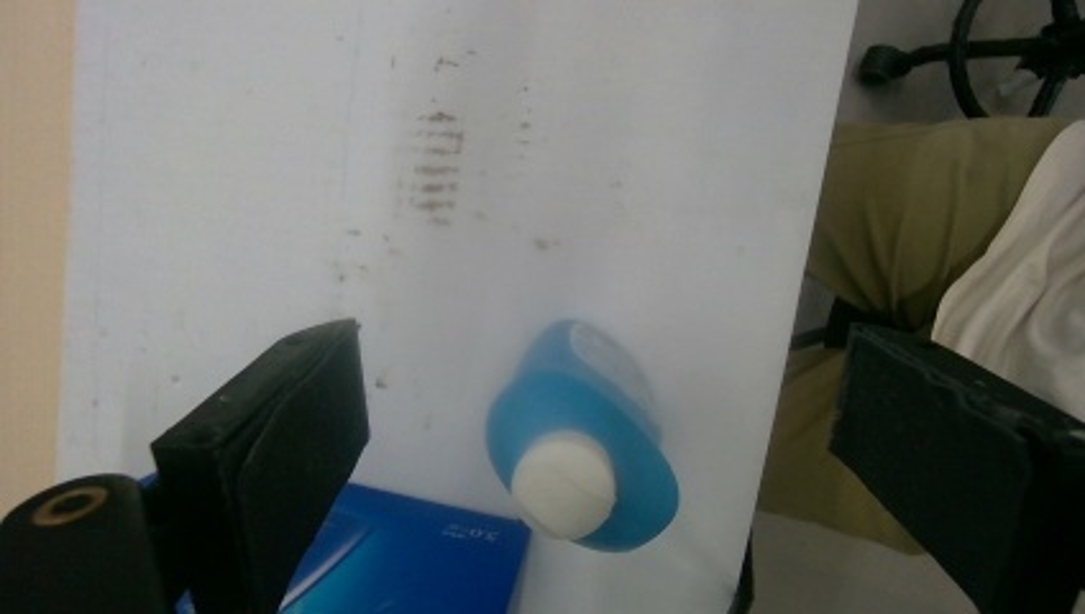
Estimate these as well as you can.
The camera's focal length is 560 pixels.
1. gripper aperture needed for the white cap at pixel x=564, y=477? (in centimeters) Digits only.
3.2
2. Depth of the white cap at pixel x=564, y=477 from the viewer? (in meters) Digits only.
0.169
